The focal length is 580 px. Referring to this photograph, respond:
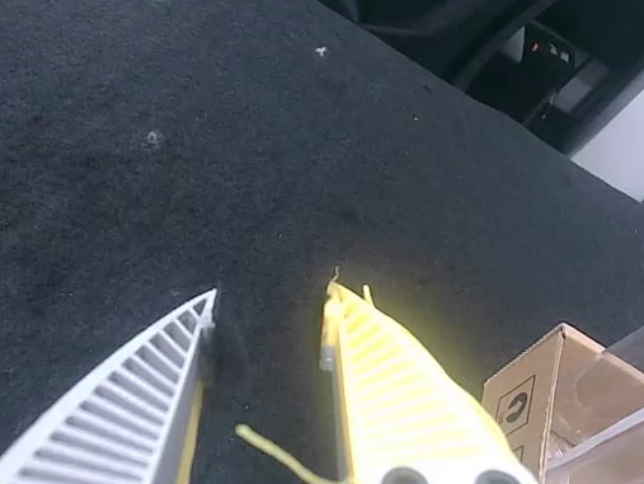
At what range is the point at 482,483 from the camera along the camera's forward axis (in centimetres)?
8.3

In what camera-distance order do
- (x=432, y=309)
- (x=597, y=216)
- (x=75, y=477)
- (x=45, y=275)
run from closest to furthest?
(x=75, y=477)
(x=45, y=275)
(x=432, y=309)
(x=597, y=216)

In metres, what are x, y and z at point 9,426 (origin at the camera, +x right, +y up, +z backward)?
(-0.116, -0.068, -0.210)

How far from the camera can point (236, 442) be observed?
0.24 meters

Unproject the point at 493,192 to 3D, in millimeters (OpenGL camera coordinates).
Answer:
(124, 36, -423)

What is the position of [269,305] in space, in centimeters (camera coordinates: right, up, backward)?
(-2.6, -3.2, -28.8)

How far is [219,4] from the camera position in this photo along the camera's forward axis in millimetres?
453

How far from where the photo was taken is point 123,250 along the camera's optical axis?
273mm

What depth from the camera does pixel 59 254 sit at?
25.8 cm

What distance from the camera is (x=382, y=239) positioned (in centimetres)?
34.7

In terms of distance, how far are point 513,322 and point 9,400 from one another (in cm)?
26.5

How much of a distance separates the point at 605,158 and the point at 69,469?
1999 mm

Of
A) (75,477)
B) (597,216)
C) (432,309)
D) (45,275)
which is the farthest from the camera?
(597,216)

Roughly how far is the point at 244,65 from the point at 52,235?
203mm

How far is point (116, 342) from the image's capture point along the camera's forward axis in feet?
0.80

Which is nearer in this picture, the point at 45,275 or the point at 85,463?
the point at 85,463

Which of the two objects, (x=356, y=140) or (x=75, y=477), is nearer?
(x=75, y=477)

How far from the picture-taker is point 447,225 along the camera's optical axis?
1.248ft

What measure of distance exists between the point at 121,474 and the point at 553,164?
1.524ft

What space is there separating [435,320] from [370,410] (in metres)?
0.23

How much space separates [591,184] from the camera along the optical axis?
48.1 cm

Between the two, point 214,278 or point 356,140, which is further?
point 356,140

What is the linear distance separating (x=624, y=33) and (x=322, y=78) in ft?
4.57
